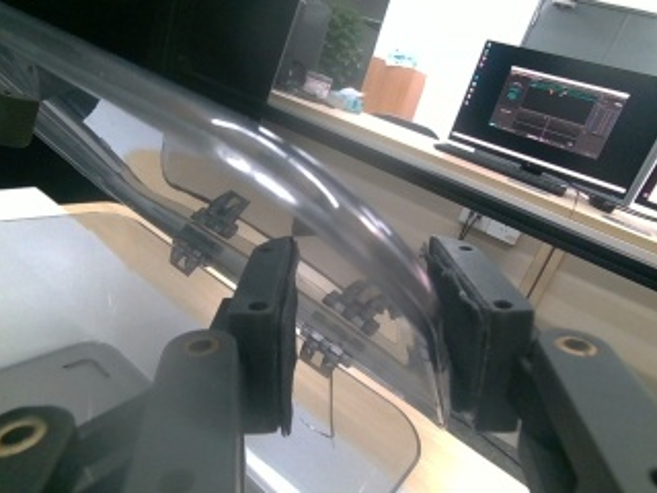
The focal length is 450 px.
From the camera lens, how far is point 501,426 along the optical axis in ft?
0.25

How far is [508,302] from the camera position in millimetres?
75

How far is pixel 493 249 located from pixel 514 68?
671 millimetres

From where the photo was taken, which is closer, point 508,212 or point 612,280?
point 508,212

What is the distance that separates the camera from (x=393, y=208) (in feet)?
4.74

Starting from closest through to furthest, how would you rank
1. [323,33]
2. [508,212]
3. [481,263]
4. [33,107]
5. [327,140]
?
[481,263] < [33,107] < [508,212] < [327,140] < [323,33]

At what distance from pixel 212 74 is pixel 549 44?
3348 millimetres

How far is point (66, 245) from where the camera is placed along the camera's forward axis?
0.870 feet

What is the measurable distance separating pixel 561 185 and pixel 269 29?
1.02m

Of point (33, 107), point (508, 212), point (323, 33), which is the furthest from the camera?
point (323, 33)

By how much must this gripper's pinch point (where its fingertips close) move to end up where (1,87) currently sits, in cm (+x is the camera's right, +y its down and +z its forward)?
(-14.7, -7.4, 7.5)

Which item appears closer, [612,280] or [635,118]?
[612,280]

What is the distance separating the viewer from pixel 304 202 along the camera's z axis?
0.10m

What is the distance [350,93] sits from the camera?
1820 millimetres

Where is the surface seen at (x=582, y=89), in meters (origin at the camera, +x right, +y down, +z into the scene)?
(0.804, -0.498, 1.414)

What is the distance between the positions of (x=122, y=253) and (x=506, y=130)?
60.47 inches

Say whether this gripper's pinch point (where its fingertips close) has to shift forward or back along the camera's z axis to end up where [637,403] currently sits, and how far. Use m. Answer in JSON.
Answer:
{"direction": "back", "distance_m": 0.056}

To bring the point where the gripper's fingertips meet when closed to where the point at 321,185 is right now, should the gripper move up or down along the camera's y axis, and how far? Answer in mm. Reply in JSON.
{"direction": "up", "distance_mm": 20}

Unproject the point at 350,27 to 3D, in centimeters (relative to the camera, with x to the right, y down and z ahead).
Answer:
(19.2, -195.4, 397.2)

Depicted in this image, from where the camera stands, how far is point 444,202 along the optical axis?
52.90 inches

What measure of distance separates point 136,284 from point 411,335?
258 mm

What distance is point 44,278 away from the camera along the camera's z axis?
263 millimetres

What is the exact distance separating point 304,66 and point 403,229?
1018mm

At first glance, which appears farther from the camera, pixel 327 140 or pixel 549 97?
pixel 549 97

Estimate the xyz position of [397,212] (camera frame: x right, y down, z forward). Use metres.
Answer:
(0.220, -0.109, 1.436)

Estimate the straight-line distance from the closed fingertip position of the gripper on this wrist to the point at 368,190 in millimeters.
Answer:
1389

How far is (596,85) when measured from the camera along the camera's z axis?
4.555ft
